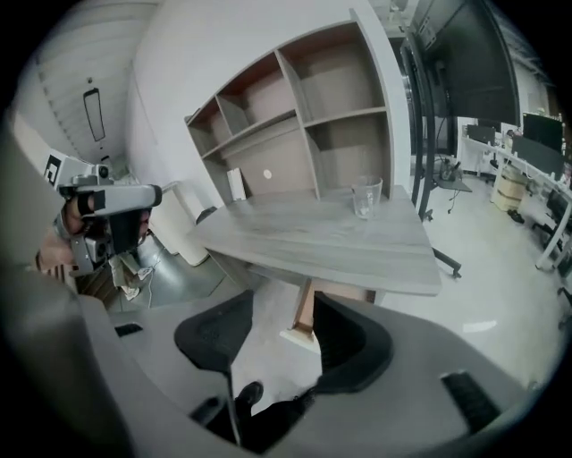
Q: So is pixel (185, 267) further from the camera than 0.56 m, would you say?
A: yes
